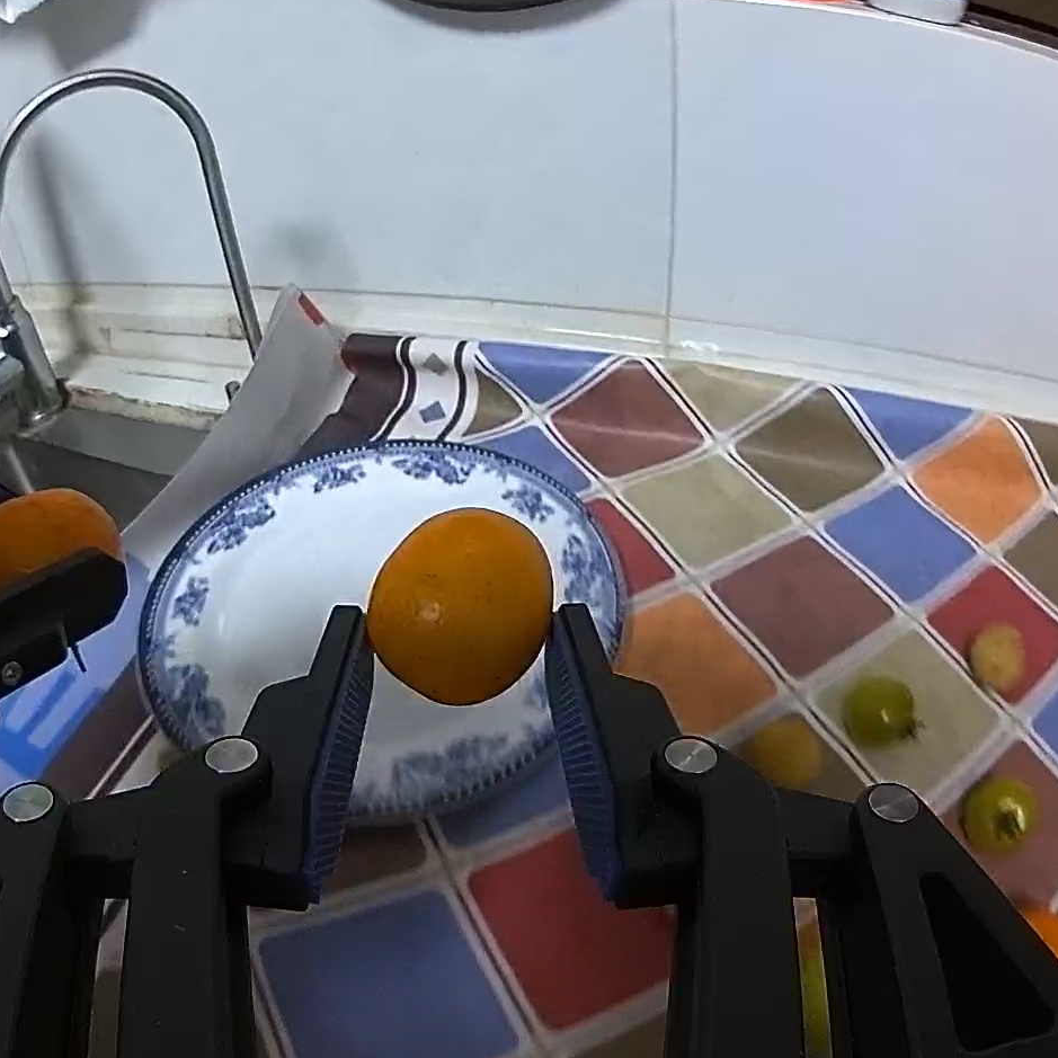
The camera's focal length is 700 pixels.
Which way should the camera turn, right or left, for the blue-and-white plate at <245, 595> to still be visible after whatever is at the centre of the current view has left the frame?
Answer:
left
If the left and right halves of the photo were swapped, would the faucet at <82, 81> end up in the right half?
Answer:
yes
To centre the faucet in the frame, would a right or left pan of the camera help?
Answer:
left
Would the yellowish fruit at <463, 595> need a longer hook than the faucet to pull it in to the camera?
Answer:
no
In a camera coordinate system whose z axis points into the scene, would the yellowish fruit at <463, 595> sit at a higher z than the faucet?
Answer:
no
If the image is covered over from the top downward, is the yellowish fruit at <463, 595> hidden before the faucet?
Answer:
no
